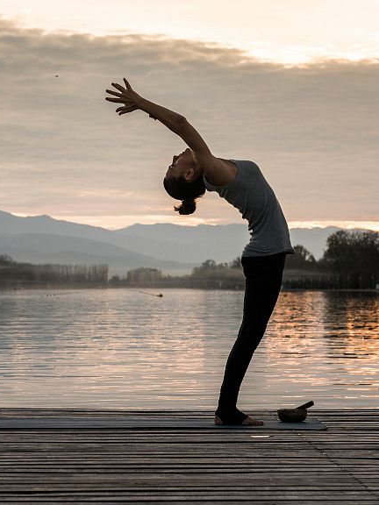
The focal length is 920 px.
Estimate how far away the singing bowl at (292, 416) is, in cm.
810.2
